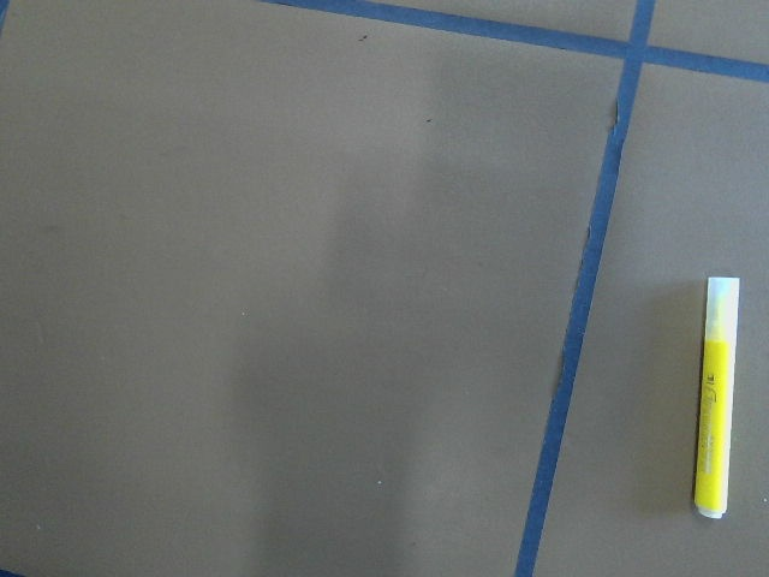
At full length, the yellow pen @ (714, 441) measures close to 5 in.
